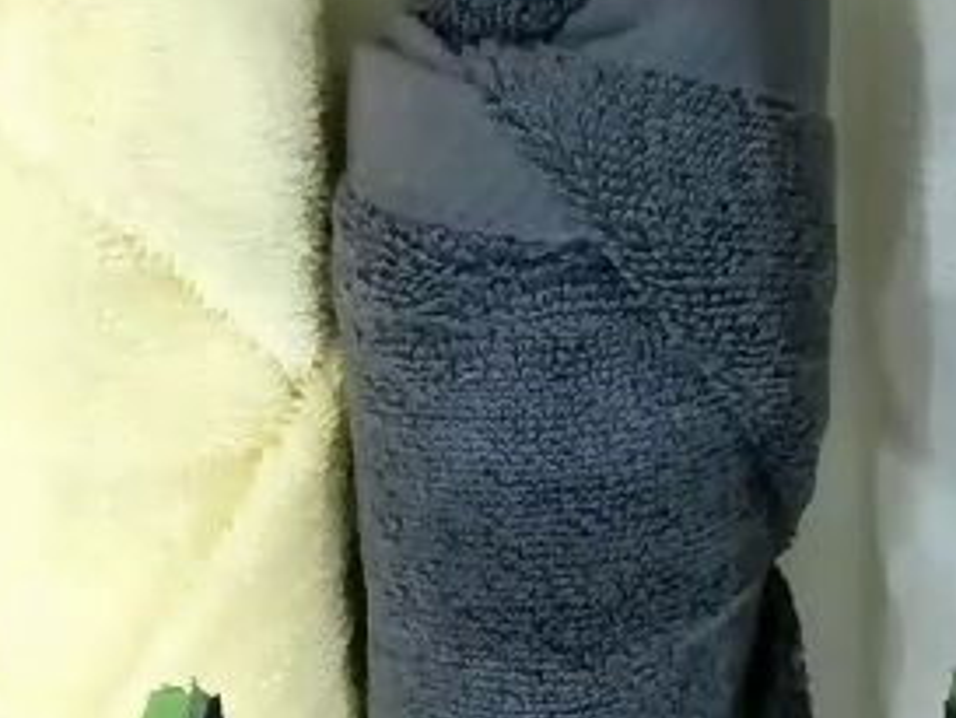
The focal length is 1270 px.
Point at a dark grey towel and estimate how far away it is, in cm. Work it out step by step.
Pixel: (572, 548)
Endpoints: (355, 488), (810, 488)
Span in pixels = 810 − 355 = 455 px
True span ≈ 6.6 cm
Distance from the camera = focal length × true span ÷ span in pixels = 1270 × 6.6 ÷ 455 = 18.4 cm
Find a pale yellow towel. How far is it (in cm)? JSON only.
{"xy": [78, 299], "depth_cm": 16.9}
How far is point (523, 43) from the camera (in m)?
0.154
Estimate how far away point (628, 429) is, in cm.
16.6
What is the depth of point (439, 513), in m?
0.173
